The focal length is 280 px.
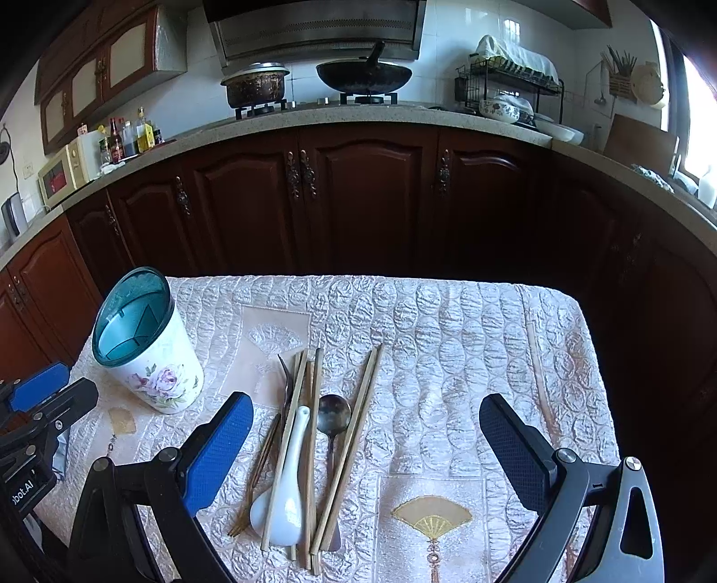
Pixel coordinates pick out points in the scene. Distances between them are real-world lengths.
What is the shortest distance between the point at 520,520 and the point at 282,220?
35.67 inches

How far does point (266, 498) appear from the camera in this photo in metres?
0.19

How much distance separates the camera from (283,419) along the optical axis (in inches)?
10.73

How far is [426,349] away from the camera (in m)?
0.33

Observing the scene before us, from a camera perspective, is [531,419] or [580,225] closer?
[531,419]

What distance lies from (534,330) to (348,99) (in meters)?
0.98

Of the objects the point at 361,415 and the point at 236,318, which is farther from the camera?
the point at 236,318

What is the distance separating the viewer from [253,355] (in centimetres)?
33.2

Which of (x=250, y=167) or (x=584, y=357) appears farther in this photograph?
(x=250, y=167)

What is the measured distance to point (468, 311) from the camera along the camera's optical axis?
0.33 m

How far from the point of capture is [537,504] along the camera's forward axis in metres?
0.05

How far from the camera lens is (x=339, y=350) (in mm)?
333

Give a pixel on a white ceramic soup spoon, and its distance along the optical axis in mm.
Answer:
(287, 489), 207 mm

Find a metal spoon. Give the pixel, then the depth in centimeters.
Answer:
[334, 417], 26.3 centimeters

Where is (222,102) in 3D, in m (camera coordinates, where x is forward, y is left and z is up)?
(0.893, 0.662, 1.033)

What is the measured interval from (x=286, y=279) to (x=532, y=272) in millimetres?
881

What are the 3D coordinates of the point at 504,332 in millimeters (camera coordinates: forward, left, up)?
(318, -182, -16)

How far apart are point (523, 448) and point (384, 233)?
84.9 centimetres

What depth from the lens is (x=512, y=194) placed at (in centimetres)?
74.4

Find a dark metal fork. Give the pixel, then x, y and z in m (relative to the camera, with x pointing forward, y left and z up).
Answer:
(289, 380), at (0.307, 0.083, -0.071)
